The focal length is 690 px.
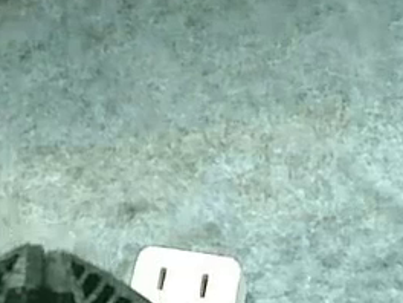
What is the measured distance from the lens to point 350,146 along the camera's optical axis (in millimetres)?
242

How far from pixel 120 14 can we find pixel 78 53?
0.023 meters

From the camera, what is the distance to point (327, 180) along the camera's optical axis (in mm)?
237

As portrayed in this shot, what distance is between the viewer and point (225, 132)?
247mm

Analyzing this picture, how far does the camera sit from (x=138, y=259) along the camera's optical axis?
21.2cm

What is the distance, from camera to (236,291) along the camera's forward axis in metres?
0.206

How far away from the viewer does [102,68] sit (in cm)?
26.4

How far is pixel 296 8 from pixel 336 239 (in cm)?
9.2

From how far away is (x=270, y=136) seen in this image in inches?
9.66

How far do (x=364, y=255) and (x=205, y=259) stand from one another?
5.1 cm

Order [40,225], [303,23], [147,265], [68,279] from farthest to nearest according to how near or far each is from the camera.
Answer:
[303,23], [40,225], [147,265], [68,279]

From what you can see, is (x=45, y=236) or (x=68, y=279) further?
(x=45, y=236)

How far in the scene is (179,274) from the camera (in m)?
0.209

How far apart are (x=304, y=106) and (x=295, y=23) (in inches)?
1.40

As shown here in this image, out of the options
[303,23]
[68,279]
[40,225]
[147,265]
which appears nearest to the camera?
[68,279]

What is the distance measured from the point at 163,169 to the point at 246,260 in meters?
0.043

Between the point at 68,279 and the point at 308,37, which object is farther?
the point at 308,37

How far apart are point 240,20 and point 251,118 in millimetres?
43

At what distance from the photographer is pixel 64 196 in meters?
0.241

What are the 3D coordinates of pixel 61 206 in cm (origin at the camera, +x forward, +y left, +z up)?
(24.0, 4.9, -1.9)

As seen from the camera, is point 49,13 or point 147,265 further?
point 49,13

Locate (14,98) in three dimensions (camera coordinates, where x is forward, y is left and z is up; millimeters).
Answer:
(261, 73, 21)

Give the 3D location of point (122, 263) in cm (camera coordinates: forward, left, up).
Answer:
(22.7, 2.6, -3.7)
